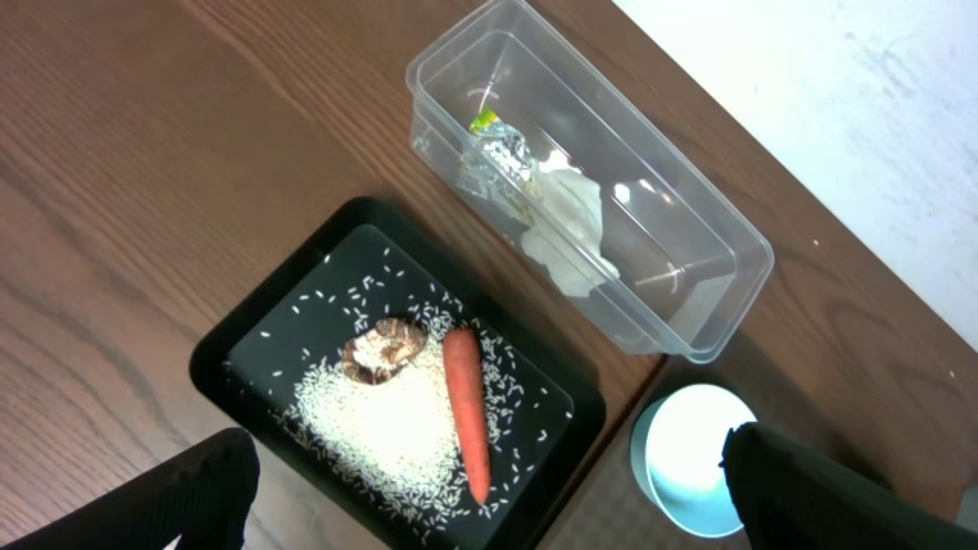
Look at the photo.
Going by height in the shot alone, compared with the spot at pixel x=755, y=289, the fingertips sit lower.
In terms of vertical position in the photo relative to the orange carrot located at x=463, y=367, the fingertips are further down.
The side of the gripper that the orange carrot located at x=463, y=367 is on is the left.
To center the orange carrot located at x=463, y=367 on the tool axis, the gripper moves 2.3 cm to the left and 16.3 cm down.
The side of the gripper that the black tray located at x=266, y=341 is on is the left.
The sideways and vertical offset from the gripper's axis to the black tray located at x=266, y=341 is 17.2 cm to the left and 13.9 cm down.
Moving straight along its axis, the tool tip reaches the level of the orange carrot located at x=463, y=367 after 24.6 cm.
